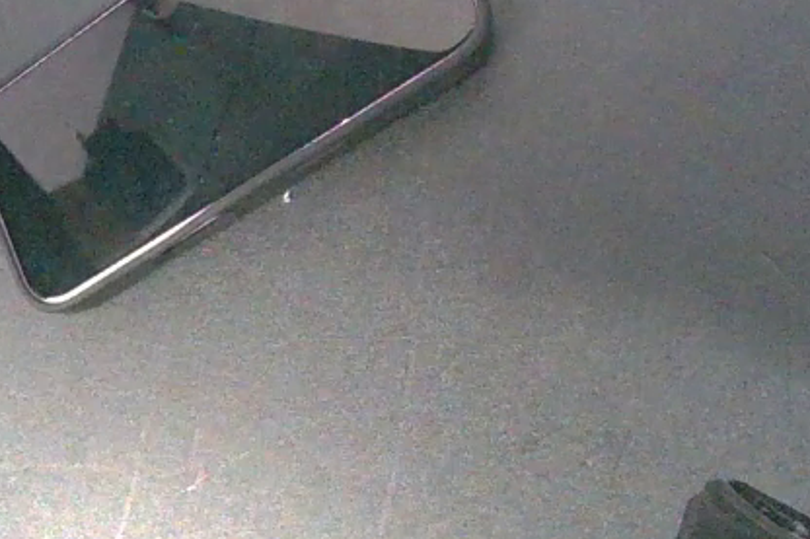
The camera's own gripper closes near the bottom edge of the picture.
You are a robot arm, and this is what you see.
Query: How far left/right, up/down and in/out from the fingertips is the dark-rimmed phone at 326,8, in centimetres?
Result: right: 0.1 cm, up: 4.3 cm, forward: 14.4 cm
